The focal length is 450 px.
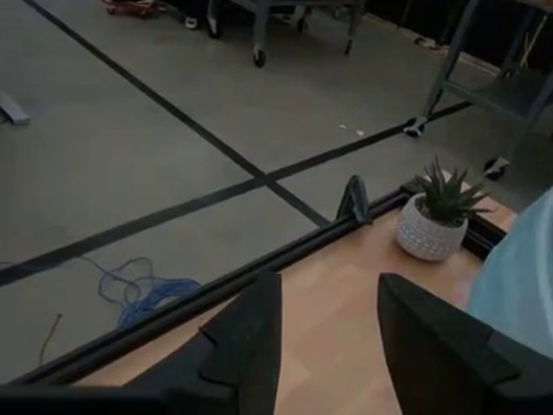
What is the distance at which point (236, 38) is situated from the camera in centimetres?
385.9

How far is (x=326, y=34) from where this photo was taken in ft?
14.506

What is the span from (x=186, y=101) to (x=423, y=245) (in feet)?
7.858

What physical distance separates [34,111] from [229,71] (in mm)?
1363

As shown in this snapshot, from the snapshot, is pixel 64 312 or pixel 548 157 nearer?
pixel 64 312

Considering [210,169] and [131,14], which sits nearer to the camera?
[210,169]

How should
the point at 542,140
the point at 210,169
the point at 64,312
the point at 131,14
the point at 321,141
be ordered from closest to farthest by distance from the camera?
the point at 64,312
the point at 210,169
the point at 321,141
the point at 542,140
the point at 131,14

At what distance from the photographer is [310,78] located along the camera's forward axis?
3.396 meters

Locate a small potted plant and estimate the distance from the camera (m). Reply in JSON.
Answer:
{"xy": [437, 213], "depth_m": 0.606}

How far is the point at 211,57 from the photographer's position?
3395mm

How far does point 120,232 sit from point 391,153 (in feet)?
5.410

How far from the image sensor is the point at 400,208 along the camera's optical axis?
28.26 inches

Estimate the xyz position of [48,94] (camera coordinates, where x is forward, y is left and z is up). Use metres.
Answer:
(2.528, 1.251, 0.620)

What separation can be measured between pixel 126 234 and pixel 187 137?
83.2 centimetres

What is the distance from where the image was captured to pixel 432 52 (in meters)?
4.641

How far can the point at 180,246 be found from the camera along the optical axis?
174.2 cm

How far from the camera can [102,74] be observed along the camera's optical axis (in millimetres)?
2856

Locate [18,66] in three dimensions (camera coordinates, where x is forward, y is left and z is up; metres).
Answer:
(2.750, 1.533, 0.840)
